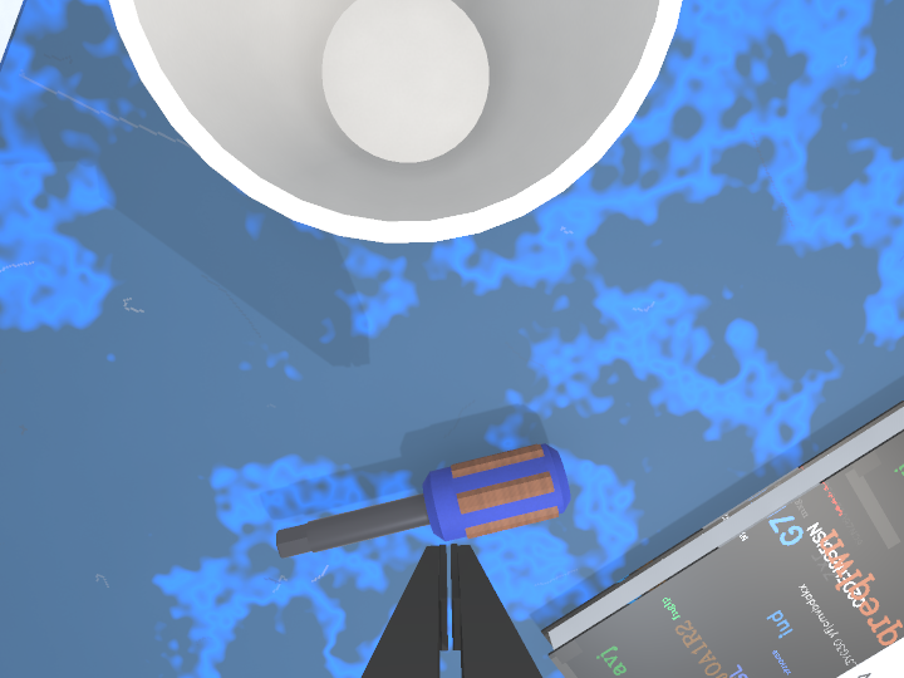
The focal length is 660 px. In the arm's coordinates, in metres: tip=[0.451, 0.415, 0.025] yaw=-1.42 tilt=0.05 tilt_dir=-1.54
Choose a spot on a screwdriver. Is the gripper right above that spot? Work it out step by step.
Screwdriver: pixel (451, 504)
Where the gripper would land: (441, 491)
Gap right in the picture ≈ 0.003 m
Gap up in the picture ≈ -0.003 m
Picture right, in the arm's axes = (cos(yaw), sin(yaw)) = (cos(-1.42), sin(-1.42)) = (0.150, -0.989)
Picture up, in the arm's axes = (-sin(yaw), cos(yaw)) = (0.989, 0.150)
Move = gap right × picture right + gap up × picture up = 0.003 × (0.150, -0.989) + (-0.003) × (0.989, 0.150) = (-0.003, -0.003) m
New position = tip + move = (0.451, 0.415) + (-0.003, -0.003) = (0.448, 0.412) m
Distance to move = √((-0.003)² + (-0.003)²) = 0.004 m
Lined up (within 0.02 m)? 0.004 < 0.02, so yes
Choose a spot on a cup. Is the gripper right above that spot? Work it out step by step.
Cup: pixel (398, 101)
Where the gripper would land: (441, 491)
Gap right in the picture ≈ -0.009 m
Gap up in the picture ≈ 0.113 m
Picture right, in the arm's axes = (cos(yaw), sin(yaw)) = (cos(-1.42), sin(-1.42)) = (0.150, -0.989)
Picture up, in the arm's axes = (-sin(yaw), cos(yaw)) = (0.989, 0.150)
Move = gap right × picture right + gap up × picture up = -0.009 × (0.150, -0.989) + 0.113 × (0.989, 0.150) = (0.110, 0.026) m
New position = tip + move = (0.451, 0.415) + (0.110, 0.026) = (0.561, 0.441) m
Distance to move = √(0.110² + 0.026²) = 0.113 m
Lined up (within 0.02 m)? 0.113 ≥ 0.02, so no
